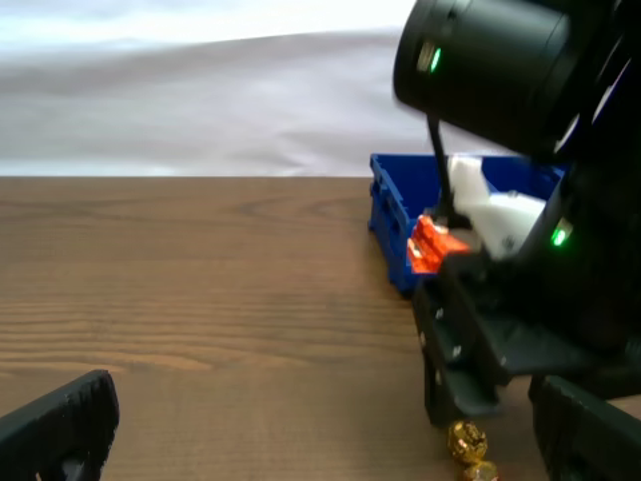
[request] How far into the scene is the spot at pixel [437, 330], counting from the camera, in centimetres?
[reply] ~19.4 cm.
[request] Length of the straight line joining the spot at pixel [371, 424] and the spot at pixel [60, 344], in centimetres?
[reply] ~24.0 cm.
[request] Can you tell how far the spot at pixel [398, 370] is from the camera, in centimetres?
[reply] ~32.1 cm.
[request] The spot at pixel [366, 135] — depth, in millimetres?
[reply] ~582 mm.
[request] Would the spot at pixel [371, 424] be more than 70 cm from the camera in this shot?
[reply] No.
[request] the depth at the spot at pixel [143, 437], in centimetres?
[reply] ~26.5 cm.
